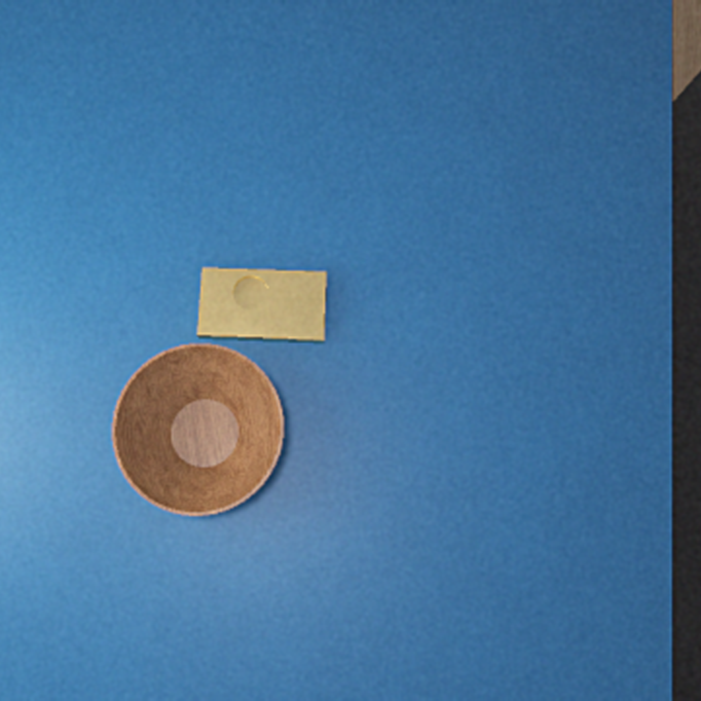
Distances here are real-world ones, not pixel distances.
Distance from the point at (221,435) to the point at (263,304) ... 12.7 cm
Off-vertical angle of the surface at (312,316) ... 90 deg
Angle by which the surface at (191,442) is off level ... 0 deg
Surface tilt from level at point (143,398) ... 50 deg
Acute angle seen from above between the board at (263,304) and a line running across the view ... 2 deg
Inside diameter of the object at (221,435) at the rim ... 14.2 cm
